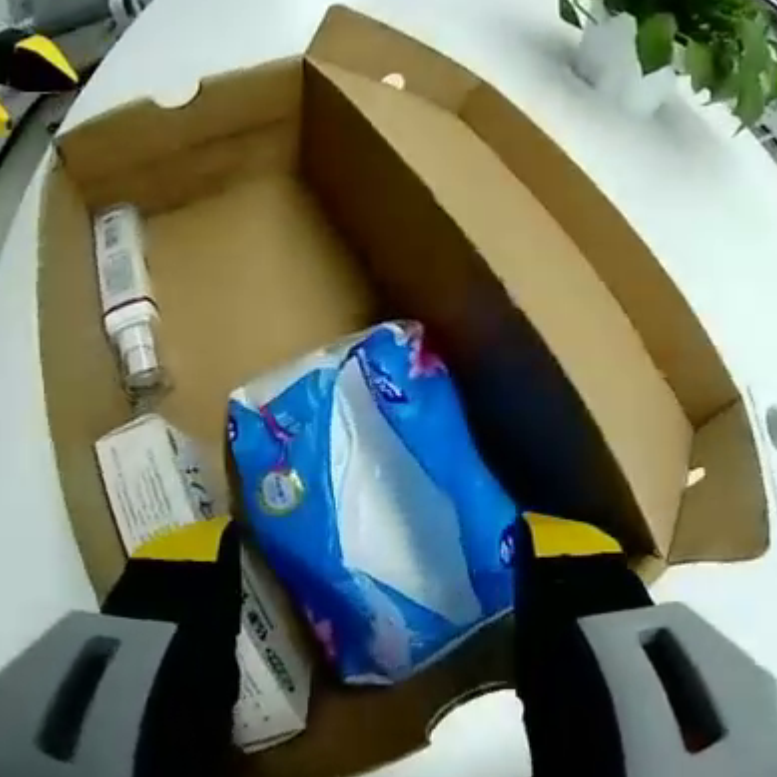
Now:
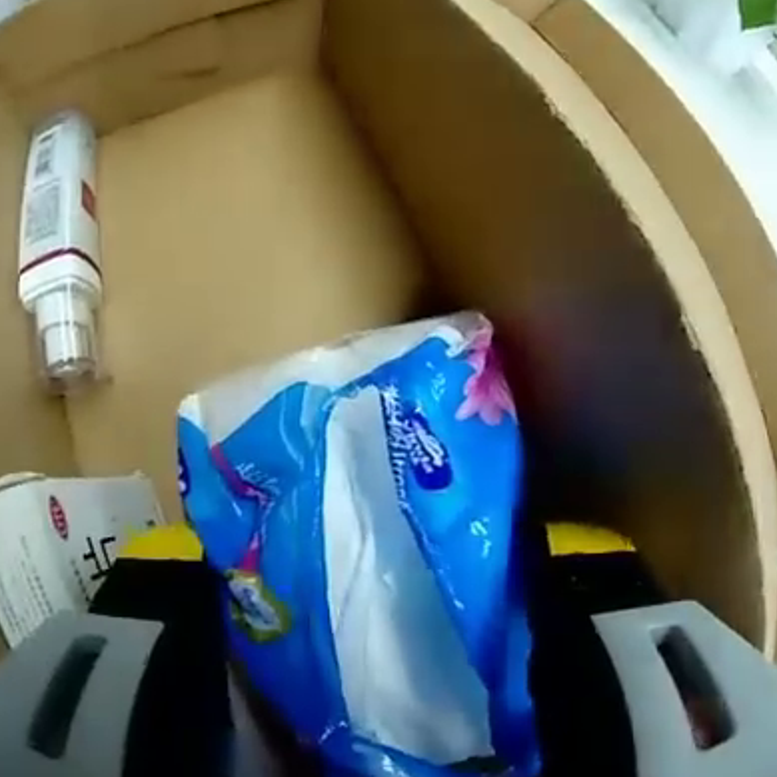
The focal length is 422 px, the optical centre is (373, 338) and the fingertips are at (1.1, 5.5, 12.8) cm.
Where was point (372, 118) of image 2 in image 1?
[337, 204]
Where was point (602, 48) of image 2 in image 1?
[509, 124]
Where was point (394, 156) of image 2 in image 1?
[353, 228]
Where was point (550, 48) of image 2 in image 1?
[469, 130]
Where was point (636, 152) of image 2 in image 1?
[538, 206]
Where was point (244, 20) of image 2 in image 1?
[246, 137]
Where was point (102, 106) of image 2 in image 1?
[146, 198]
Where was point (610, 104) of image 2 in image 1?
[515, 169]
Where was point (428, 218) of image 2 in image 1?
[382, 270]
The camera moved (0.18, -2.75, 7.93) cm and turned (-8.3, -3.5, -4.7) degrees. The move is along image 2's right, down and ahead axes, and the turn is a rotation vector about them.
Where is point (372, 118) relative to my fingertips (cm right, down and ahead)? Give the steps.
In image 1: (337, 204)
Lens distortion: too large to triangulate
Depth by eye: about 14.9 cm
Right of the camera: about 0.0 cm
Down from the camera: about -8.6 cm
From the fingertips = (right, down, depth) - fingertips = (0.0, -8.6, 14.9) - (1.1, 5.5, 12.8) = (-1.1, -14.1, 2.1) cm
Is that point where the fingertips would close? no
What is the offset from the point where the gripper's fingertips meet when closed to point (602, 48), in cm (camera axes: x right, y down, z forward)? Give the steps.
In image 1: (509, 124)
Lens distortion: too large to triangulate
Depth by eye: about 16.5 cm
Right of the camera: about 12.6 cm
Down from the camera: about -15.9 cm
From the fingertips = (right, down, depth) - fingertips = (12.6, -15.9, 16.5) - (1.1, 5.5, 12.8) = (11.5, -21.4, 3.7) cm
Is that point where the fingertips would close? no
